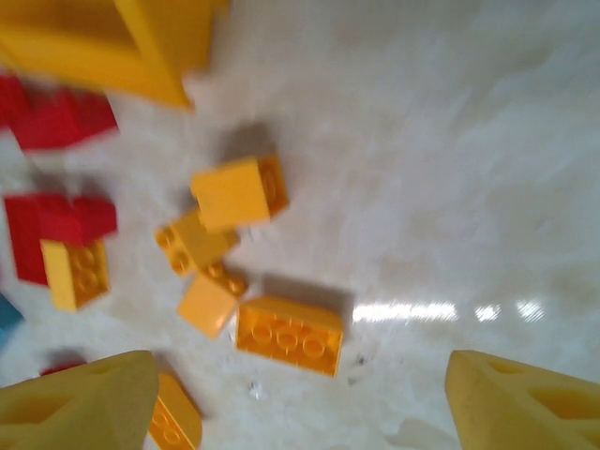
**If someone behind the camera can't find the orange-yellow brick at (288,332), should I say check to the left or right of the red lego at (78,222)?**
Right

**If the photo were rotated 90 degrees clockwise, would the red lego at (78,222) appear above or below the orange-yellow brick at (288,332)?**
Above

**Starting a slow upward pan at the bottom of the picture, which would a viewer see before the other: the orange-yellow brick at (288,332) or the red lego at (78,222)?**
The orange-yellow brick

